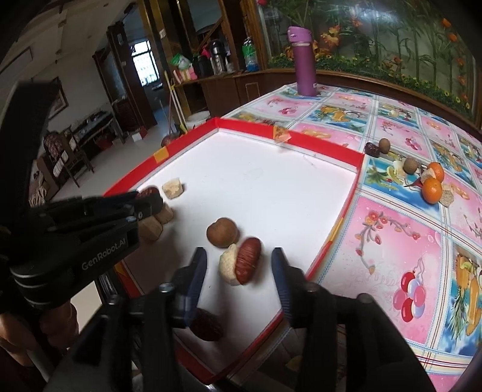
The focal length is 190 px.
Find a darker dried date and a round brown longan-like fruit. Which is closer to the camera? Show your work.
Darker dried date: pixel (208, 326), depth ≈ 10.1 cm
Round brown longan-like fruit: pixel (221, 233), depth ≈ 14.4 cm
Depths: 10.1 < 14.4
Closer: darker dried date
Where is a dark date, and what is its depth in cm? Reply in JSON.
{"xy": [371, 150], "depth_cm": 20.9}
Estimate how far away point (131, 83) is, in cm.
246.4
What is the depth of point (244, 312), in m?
0.116
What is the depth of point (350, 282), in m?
0.117
